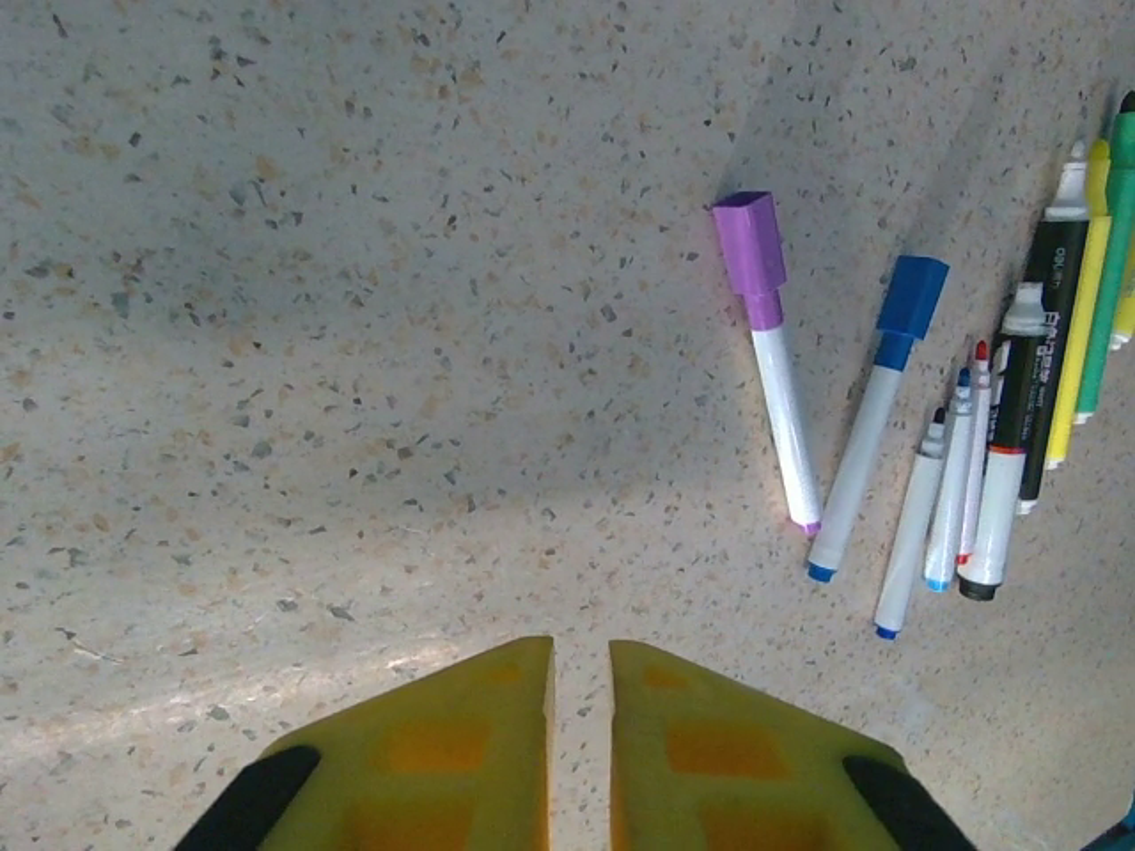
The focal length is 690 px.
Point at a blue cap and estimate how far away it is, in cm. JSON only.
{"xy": [914, 295], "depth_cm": 21.0}
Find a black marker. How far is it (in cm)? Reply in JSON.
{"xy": [1038, 339], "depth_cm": 24.5}
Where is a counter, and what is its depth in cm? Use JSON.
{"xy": [357, 355], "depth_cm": 14.1}
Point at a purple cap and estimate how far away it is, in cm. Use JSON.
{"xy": [749, 245], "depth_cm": 17.2}
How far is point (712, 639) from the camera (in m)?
0.218
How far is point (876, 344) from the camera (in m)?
0.221
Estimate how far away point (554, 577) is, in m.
0.180
